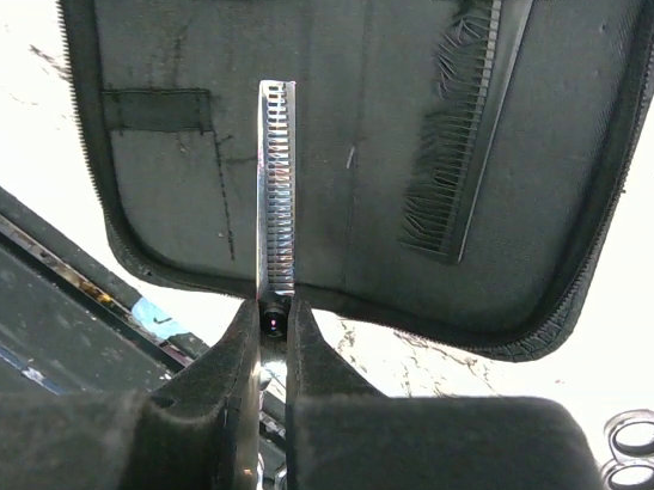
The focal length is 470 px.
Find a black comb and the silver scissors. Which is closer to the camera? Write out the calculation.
Black comb: at (480, 44), depth ≈ 14.6 cm
Silver scissors: at (639, 469), depth ≈ 22.5 cm
Depths: 14.6 < 22.5
Closer to the camera: black comb
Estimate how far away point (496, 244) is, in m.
0.163
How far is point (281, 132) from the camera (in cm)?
13.6
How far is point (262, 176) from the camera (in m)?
0.139
